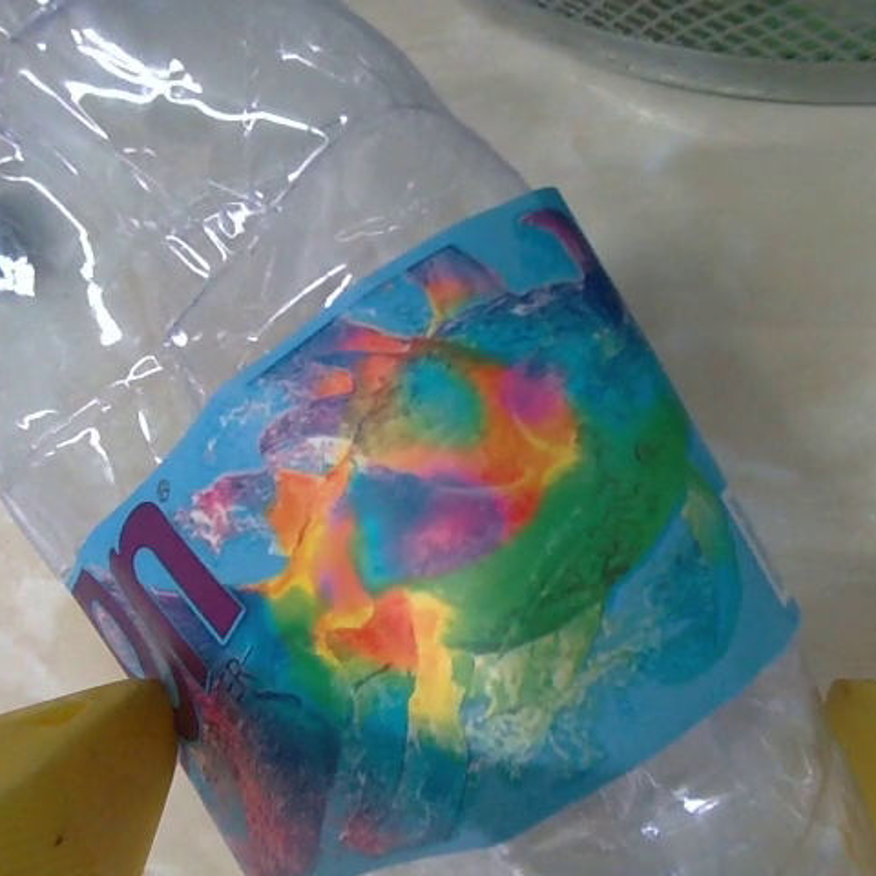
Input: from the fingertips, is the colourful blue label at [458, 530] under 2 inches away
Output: yep
